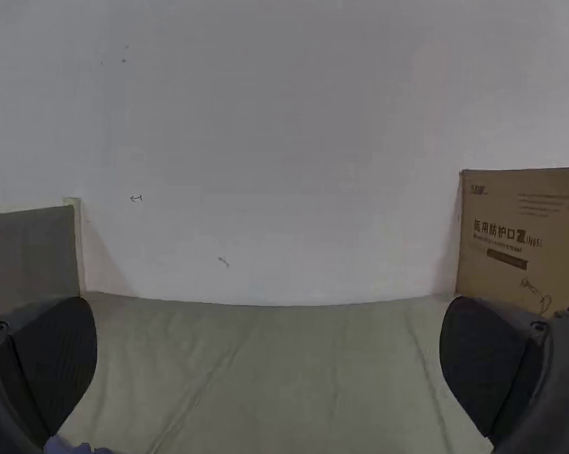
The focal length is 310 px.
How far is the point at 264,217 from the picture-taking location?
1.110m

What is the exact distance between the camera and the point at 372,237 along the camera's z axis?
1138 millimetres

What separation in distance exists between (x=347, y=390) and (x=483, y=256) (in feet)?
2.347

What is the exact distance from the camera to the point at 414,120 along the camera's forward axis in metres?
1.068

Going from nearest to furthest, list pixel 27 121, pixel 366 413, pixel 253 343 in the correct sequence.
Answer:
pixel 366 413 → pixel 253 343 → pixel 27 121

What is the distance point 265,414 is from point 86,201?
3.312 ft

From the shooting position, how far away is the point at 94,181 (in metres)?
1.066

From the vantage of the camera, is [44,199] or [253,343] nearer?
[253,343]

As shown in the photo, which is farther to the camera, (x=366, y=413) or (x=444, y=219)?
(x=444, y=219)

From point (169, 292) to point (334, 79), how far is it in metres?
1.014

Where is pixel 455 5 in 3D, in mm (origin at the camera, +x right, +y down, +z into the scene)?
(763, -894, 969)

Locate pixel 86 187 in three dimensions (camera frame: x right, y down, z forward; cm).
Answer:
(-78.1, -12.4, 106.8)

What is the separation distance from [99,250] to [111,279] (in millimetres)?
125

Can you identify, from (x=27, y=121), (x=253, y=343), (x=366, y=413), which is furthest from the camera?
(x=27, y=121)

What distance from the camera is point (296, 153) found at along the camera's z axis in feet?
3.530

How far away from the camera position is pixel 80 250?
1.082m

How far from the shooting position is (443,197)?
44.38 inches

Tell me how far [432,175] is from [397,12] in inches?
26.33

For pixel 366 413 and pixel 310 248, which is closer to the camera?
pixel 366 413

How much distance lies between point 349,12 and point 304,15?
18.3 cm

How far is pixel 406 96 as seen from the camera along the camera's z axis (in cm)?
105.0

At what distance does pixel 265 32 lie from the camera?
0.989 metres

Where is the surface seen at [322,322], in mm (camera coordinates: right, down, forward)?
(125, 317, 1002)
